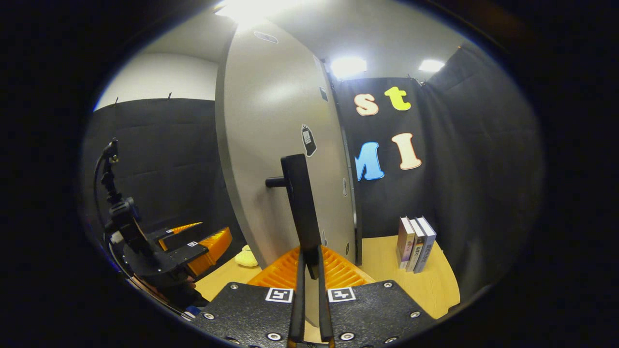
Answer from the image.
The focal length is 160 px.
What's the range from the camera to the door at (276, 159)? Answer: 0.148m
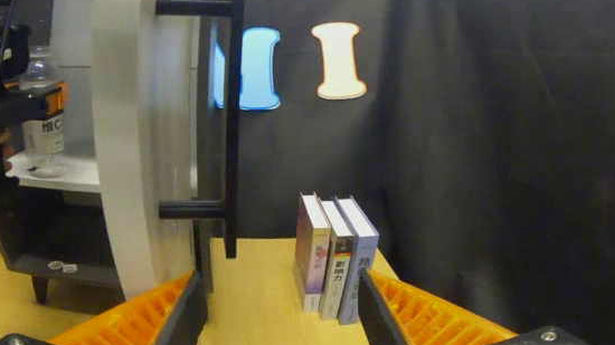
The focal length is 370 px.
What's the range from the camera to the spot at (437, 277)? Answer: 0.976m
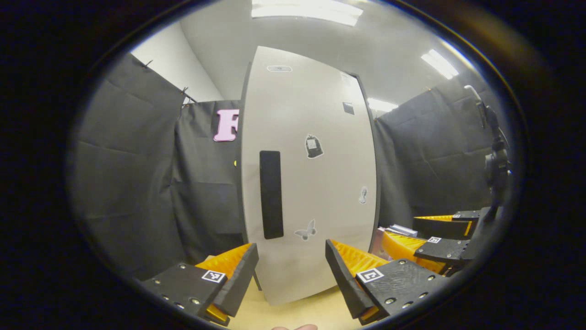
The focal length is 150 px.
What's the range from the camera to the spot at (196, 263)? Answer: 0.729m
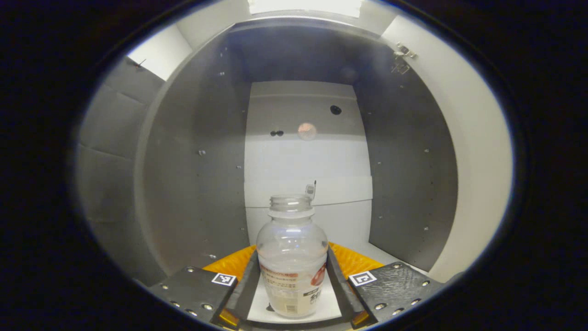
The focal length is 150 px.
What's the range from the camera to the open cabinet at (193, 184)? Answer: 0.154m
